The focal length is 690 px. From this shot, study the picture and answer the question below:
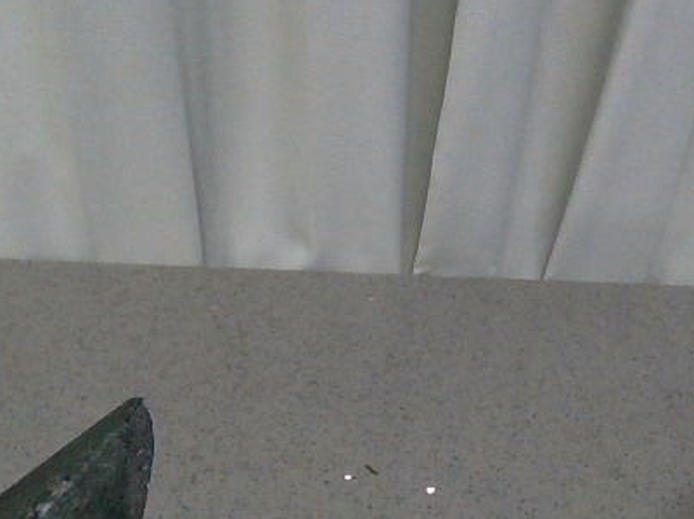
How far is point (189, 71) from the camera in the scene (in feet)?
1.918

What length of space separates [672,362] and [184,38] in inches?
18.82

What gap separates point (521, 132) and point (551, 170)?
0.049 m

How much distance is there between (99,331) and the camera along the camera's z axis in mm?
566

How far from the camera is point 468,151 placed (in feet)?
1.967

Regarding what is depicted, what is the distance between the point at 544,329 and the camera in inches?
23.27

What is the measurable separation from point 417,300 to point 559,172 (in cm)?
17.2

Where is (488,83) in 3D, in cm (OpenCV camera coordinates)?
(11.6, -14.3, 56.8)

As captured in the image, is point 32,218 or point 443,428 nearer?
point 443,428

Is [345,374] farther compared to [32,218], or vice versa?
[32,218]

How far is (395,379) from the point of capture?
0.526 metres

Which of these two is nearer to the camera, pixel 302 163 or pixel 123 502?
pixel 123 502

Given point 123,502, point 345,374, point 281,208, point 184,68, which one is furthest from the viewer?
point 281,208

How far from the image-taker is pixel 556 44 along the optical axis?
565 mm

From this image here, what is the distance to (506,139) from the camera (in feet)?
1.953

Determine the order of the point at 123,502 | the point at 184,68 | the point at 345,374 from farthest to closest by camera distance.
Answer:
the point at 184,68, the point at 345,374, the point at 123,502

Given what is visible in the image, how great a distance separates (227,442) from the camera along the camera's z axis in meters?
0.462

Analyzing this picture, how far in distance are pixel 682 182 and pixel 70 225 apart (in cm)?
56.4

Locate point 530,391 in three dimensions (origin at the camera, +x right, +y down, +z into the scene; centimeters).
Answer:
(14.0, 10.1, 51.7)

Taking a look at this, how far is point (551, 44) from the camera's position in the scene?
0.564 m

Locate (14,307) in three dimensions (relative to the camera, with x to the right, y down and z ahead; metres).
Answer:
(-0.281, 0.041, 0.591)

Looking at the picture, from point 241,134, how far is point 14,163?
20.0cm

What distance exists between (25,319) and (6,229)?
114mm
